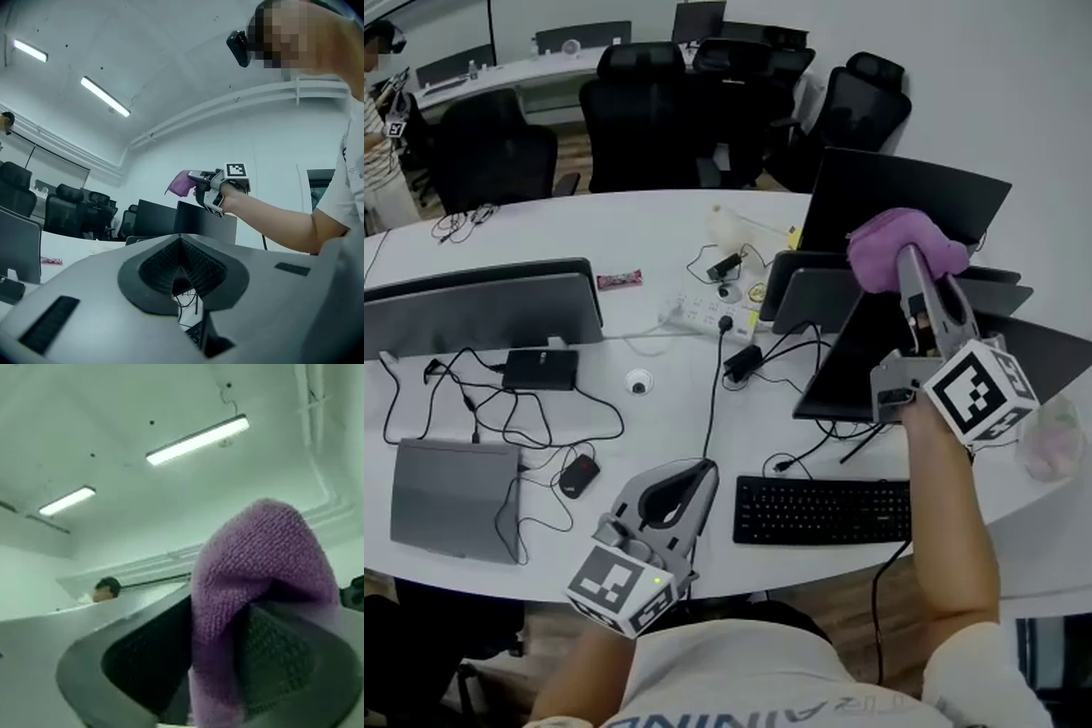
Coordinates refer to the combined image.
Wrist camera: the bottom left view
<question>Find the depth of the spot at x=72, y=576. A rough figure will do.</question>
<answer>It's about 454cm away.</answer>
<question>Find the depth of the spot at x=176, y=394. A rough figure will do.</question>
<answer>It's about 225cm away.</answer>
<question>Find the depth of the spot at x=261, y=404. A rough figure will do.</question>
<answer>It's about 240cm away.</answer>
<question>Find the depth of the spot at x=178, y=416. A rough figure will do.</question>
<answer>It's about 259cm away.</answer>
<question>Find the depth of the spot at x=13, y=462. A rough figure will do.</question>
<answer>It's about 316cm away.</answer>
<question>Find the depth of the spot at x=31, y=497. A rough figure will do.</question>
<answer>It's about 427cm away.</answer>
